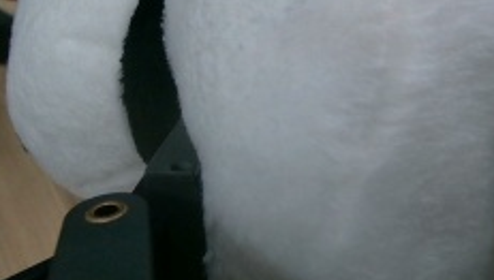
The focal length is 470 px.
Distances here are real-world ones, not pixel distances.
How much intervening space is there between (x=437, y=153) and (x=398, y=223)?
0.011 meters

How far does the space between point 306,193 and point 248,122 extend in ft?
0.044

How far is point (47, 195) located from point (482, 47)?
0.854ft

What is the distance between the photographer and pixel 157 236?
7.7cm

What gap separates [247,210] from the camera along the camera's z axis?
0.070 metres

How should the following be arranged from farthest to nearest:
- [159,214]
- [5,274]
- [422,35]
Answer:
[5,274], [159,214], [422,35]

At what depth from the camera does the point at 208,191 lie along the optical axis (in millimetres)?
75

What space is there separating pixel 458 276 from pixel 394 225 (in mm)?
12

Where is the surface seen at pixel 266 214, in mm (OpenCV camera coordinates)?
(3, 11, 68)

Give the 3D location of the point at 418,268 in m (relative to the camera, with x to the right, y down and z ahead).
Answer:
(0.023, 0.017, 0.062)

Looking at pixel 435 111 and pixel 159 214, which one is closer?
pixel 435 111

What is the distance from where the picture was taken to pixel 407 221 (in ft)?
0.195

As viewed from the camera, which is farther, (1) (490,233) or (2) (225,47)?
(2) (225,47)

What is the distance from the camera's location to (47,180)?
0.914ft

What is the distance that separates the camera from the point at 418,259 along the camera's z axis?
6.1 centimetres

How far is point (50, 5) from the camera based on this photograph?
0.147 m

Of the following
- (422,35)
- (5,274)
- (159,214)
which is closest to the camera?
(422,35)

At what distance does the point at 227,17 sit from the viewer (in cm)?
8.0

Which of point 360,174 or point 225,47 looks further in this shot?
point 225,47

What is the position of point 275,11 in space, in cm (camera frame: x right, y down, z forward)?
(0.4, -1.7, 6.2)

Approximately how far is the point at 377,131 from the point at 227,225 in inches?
1.14

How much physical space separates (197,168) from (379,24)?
0.037m

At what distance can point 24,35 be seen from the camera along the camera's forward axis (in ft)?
0.522
